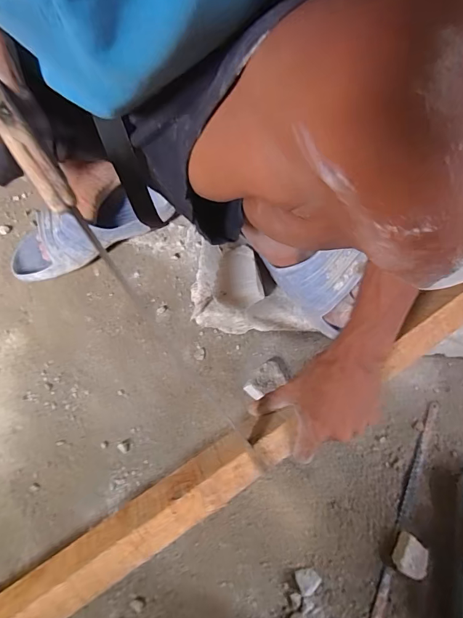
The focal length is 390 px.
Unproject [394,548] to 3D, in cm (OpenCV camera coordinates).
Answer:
(19.5, 28.5, 46.0)

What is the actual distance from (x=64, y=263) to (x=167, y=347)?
0.202 metres

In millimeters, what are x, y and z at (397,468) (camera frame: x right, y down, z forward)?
(217, 208, 505)

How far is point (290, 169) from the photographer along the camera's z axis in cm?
17.1

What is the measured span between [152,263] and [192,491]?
0.363 meters

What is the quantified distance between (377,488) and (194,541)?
239 millimetres

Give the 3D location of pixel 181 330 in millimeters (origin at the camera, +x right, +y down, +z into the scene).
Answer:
(-75, 32, 589)

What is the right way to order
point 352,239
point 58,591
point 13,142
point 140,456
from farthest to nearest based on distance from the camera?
1. point 140,456
2. point 58,591
3. point 13,142
4. point 352,239

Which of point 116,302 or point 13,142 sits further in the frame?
point 116,302

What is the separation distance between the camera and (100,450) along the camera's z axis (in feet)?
1.727

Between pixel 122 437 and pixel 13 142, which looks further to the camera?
pixel 122 437

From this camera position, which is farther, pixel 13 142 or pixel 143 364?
pixel 143 364

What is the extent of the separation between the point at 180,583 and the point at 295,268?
1.290 feet

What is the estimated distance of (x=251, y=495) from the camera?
49.5cm

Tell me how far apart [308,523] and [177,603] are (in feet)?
0.582

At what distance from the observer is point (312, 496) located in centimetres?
49.2

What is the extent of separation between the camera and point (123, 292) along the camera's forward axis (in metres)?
0.613

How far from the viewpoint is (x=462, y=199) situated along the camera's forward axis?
110 millimetres

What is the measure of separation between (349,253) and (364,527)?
33.8 cm

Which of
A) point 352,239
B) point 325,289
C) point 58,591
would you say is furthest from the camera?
point 325,289

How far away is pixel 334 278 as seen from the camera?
1.539ft

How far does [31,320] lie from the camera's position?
1.968 ft

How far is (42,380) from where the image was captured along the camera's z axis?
56.2cm
